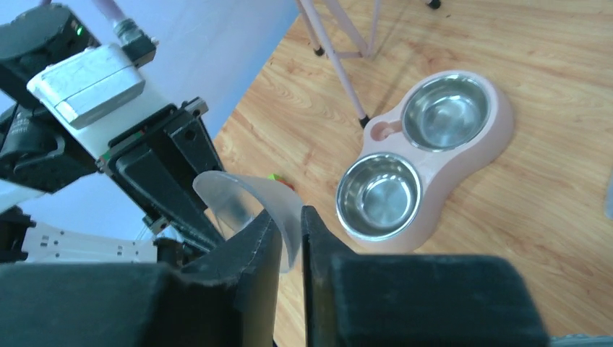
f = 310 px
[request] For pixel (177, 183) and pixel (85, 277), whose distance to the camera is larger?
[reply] pixel (177, 183)
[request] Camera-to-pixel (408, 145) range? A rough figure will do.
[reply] 46 cm
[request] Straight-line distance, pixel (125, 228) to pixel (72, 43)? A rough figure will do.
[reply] 79 cm
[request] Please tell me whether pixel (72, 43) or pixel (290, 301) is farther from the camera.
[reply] pixel (290, 301)
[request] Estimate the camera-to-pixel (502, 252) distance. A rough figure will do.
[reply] 39 cm
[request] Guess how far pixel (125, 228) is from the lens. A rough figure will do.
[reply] 86 cm
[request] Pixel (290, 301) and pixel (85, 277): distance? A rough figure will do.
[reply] 55 cm
